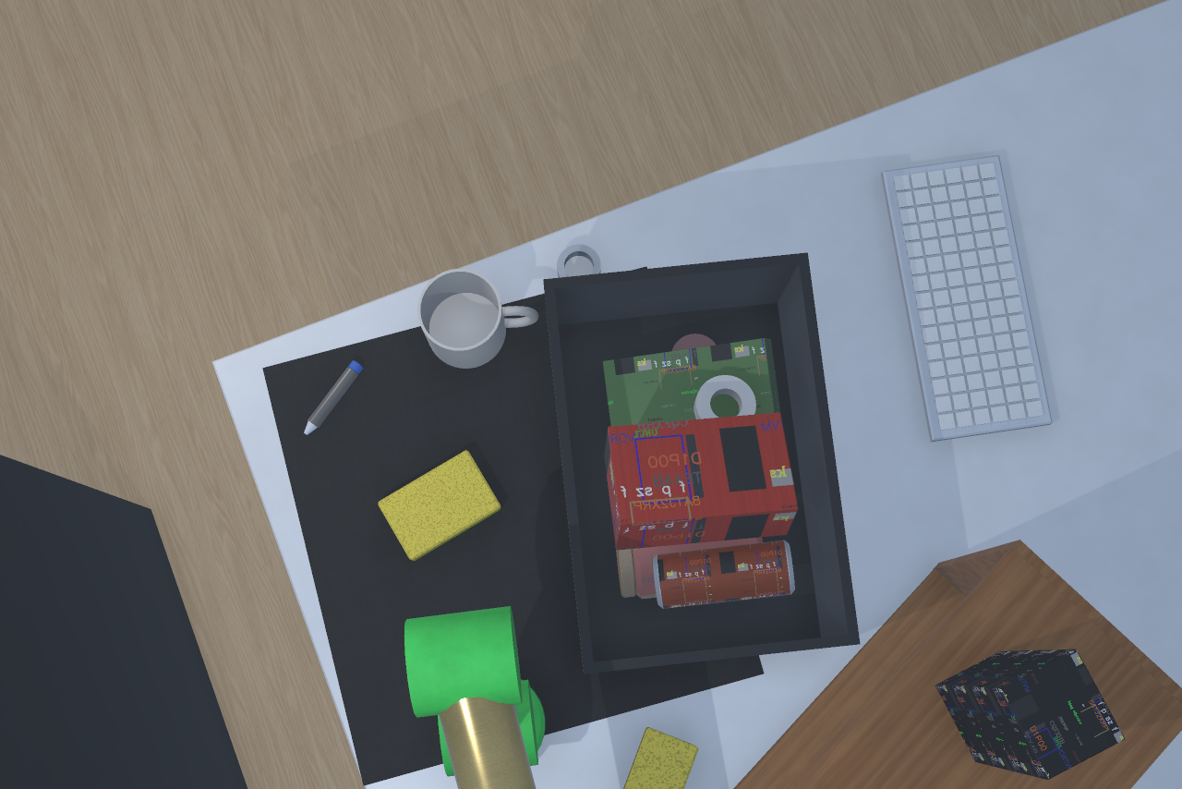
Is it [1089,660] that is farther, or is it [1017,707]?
[1089,660]

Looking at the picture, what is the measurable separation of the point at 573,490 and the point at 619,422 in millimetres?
159

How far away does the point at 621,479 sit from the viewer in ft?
4.713

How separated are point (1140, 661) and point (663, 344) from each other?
0.595 metres

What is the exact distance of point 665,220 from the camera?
5.545 feet

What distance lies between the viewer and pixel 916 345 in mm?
1654

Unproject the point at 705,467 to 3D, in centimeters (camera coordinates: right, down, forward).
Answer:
(10.8, 6.9, 144.6)

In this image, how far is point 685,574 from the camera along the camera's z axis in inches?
58.66

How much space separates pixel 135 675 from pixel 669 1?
1329 millimetres

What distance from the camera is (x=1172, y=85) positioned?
1.721 metres

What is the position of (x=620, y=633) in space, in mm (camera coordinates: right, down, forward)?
(30, 249, 1609)

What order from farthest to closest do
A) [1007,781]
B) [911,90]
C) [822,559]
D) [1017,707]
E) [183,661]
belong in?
[911,90]
[183,661]
[822,559]
[1007,781]
[1017,707]

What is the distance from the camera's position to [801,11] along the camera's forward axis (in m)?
2.484

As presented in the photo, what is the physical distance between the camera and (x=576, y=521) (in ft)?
4.796

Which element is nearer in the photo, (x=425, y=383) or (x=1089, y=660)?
(x=1089, y=660)

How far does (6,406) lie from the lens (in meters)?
2.365

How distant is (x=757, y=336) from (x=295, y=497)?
522 mm
